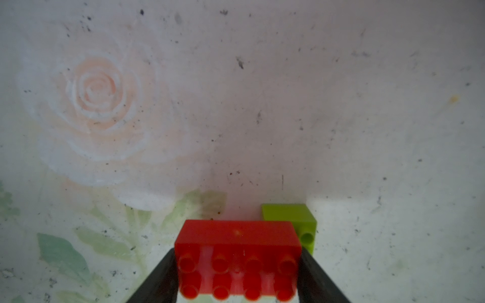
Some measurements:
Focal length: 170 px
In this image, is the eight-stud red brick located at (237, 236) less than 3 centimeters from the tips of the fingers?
yes
